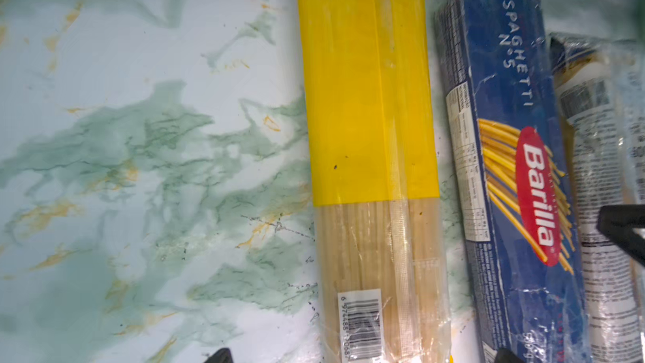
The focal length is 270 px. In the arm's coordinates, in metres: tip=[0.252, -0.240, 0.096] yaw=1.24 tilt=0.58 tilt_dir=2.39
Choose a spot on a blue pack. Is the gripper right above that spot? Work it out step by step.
Blue pack: at (512, 195)
Spot straight below the gripper: (331, 312)
Gap right in the picture ~ 0.115 m
Gap up in the picture ~ 0.064 m
Picture right, in the arm's axes = (cos(yaw), sin(yaw)) = (cos(1.24), sin(1.24)) = (0.325, 0.946)
Picture up, in the arm's axes = (-sin(yaw), cos(yaw)) = (-0.946, 0.325)
Move = gap right * picture right + gap up * picture up = 0.115 * (0.325, 0.946) + 0.064 * (-0.946, 0.325) = (-0.023, 0.130) m
New position = tip + move = (0.252, -0.240) + (-0.023, 0.130) = (0.229, -0.110) m
Distance to move = sqrt((-0.023)**2 + 0.130**2) = 0.132 m
Lined up (within 0.02 m)? 0.132 >= 0.02, so no
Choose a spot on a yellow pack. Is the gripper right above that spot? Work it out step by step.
Yellow pack: at (371, 112)
Spot straight below the gripper: (331, 312)
Gap right in the picture ~ 0.024 m
Gap up in the picture ~ 0.110 m
Picture right, in the arm's axes = (cos(yaw), sin(yaw)) = (cos(1.24), sin(1.24)) = (0.325, 0.946)
Picture up, in the arm's axes = (-sin(yaw), cos(yaw)) = (-0.946, 0.325)
Move = gap right * picture right + gap up * picture up = 0.024 * (0.325, 0.946) + 0.110 * (-0.946, 0.325) = (-0.096, 0.058) m
New position = tip + move = (0.252, -0.240) + (-0.096, 0.058) = (0.156, -0.182) m
Distance to move = sqrt((-0.096)**2 + 0.058**2) = 0.112 m
Lined up (within 0.02 m)? 0.112 >= 0.02, so no
